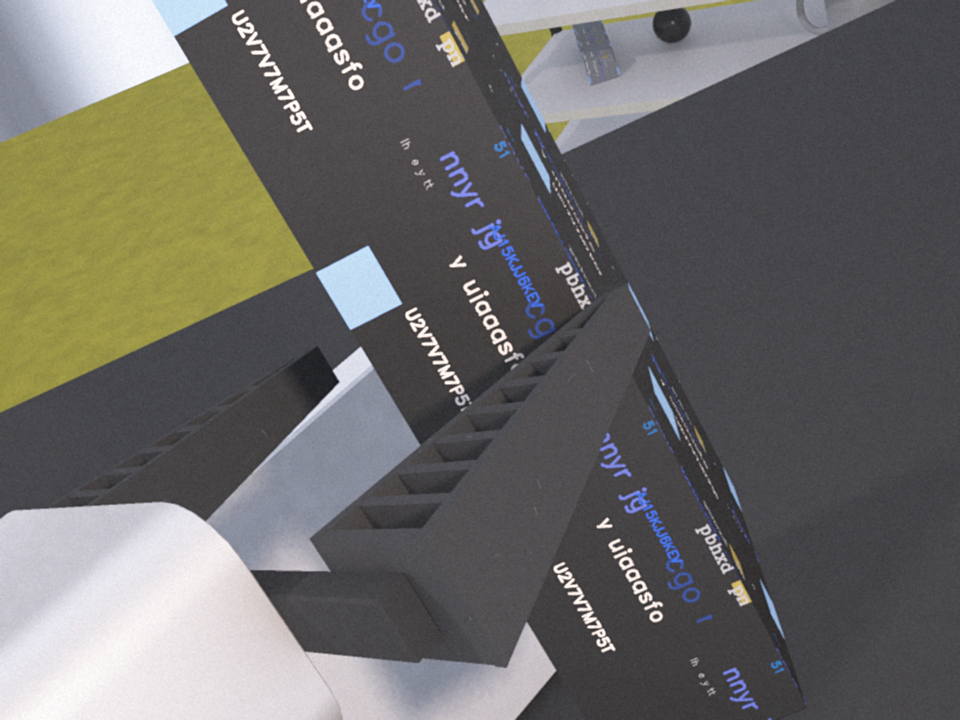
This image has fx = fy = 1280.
Please tell me the depth of the spot at <450, 698> as seen from the camera.
1) 0.30 meters 2) 0.19 meters 3) 0.13 meters 4) 0.46 meters
4) 0.46 meters
Is the spot at <169, 97> out past 2.1 meters from the camera?
1) Yes 2) No
1) Yes
At what distance from the camera does the spot at <354, 103> appear?
1) 0.20 meters 2) 0.32 meters
1) 0.20 meters
please estimate depth for the spot at <547, 675>
1) 0.50 meters 2) 0.29 meters 3) 0.16 meters 4) 0.09 meters
1) 0.50 meters
Is the distance from the camera to the spot at <802, 48> smaller than the distance from the camera to the spot at <7, 220>?
1) Yes 2) No
1) Yes
Give me the range from the camera to the spot at <156, 186>.
1) 25.43 meters 2) 13.46 meters 3) 7.12 meters 4) 3.77 meters
4) 3.77 meters
